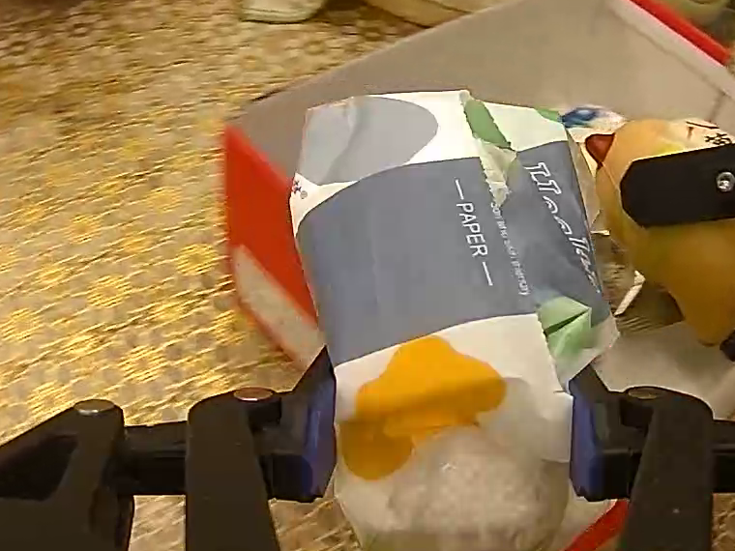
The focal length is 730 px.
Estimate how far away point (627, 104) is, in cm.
47.3
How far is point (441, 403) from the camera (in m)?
0.11
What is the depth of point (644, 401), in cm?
10.0
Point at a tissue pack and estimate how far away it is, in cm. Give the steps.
Position in the image: (443, 234)
Edges: (320, 323), (598, 276)
Apparent size = √((598 - 320)² + (323 - 276)²) = 282 px
Physical size ≈ 5.2 cm
Distance = focal length × physical size / apparent size = 730 × 5.2 / 282 = 13.5 cm
